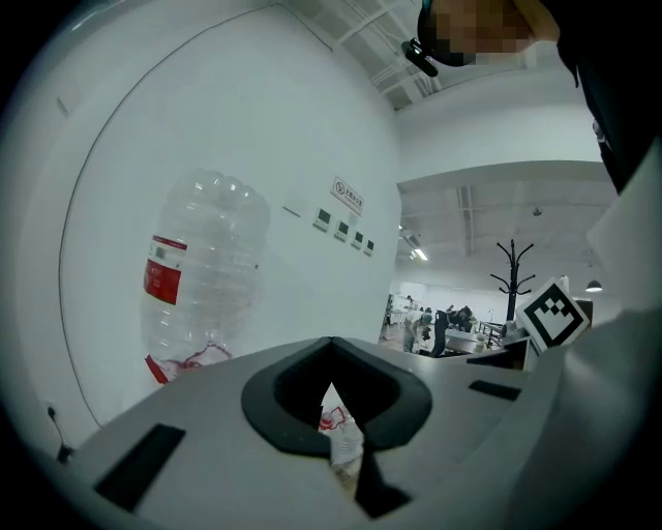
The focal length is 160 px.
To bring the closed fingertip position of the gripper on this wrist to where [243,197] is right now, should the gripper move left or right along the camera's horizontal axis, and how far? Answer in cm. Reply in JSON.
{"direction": "left", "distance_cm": 17.9}

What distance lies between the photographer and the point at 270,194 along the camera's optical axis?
54.0 centimetres

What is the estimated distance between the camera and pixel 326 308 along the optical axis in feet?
2.429

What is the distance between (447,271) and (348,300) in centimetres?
565.2

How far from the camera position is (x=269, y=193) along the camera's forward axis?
0.537 metres

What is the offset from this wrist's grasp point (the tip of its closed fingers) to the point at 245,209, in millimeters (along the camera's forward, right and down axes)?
(169, -177, -160)

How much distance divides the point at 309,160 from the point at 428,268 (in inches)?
229.01

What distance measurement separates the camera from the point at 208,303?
0.760 ft

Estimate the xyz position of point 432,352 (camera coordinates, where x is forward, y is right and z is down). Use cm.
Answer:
(185.2, 148.8, 130.2)

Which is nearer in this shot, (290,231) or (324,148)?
(290,231)

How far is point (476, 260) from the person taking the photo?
4.435 m

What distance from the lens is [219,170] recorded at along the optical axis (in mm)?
407

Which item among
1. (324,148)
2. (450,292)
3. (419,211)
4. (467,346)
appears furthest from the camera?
(450,292)

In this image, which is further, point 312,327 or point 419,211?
point 419,211

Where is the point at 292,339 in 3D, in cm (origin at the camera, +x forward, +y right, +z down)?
(61.4, -16.3, 32.2)

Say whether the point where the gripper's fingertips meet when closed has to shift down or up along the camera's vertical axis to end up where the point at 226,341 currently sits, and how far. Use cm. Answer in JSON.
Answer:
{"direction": "down", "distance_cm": 14.4}

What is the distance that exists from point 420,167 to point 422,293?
4900mm

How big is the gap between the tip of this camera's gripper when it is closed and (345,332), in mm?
812

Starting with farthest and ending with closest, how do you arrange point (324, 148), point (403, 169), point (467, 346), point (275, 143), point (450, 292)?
point (450, 292)
point (467, 346)
point (403, 169)
point (324, 148)
point (275, 143)

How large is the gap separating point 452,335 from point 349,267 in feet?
8.677

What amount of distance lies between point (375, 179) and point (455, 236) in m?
4.682

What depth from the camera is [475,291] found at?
418.7 centimetres

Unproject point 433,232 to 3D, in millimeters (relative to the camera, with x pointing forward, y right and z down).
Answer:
(4291, 3208, -962)

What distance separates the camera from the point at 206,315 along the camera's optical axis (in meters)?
0.232

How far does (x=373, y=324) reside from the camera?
3.408ft

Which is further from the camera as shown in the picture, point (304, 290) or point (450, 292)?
point (450, 292)

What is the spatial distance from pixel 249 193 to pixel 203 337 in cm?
36.9
